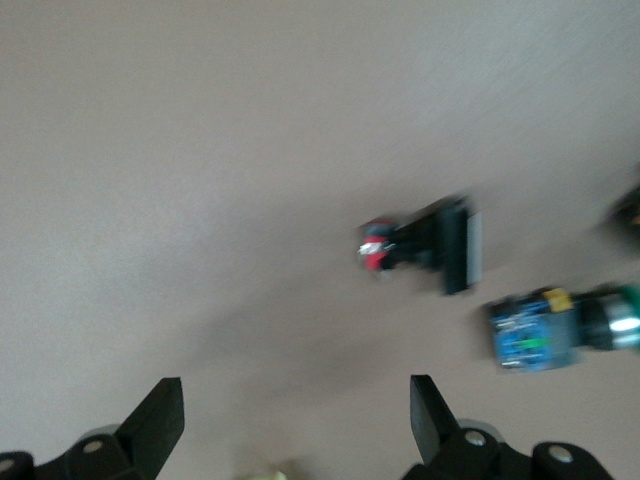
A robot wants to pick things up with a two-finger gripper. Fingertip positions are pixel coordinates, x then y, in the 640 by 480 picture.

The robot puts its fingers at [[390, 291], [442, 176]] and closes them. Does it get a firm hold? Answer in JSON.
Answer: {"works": true}

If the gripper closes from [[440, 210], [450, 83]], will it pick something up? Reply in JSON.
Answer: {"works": false, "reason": "finger_hits_object"}

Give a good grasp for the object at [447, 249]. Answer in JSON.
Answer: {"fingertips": [[418, 181], [432, 304]]}

